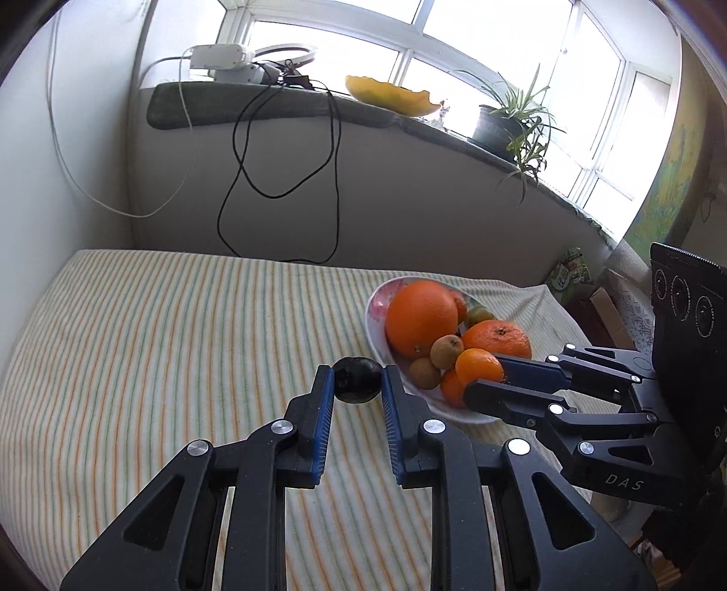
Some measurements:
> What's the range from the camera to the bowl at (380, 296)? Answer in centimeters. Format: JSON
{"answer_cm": 27.0}
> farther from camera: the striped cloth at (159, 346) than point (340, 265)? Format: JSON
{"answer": false}
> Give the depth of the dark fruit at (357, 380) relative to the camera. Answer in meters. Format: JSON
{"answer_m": 0.123}
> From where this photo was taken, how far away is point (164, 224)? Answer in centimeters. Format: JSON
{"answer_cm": 42.1}
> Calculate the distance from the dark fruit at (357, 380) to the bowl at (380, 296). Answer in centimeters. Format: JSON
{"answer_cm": 15.4}
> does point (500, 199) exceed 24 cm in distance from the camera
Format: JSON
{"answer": true}
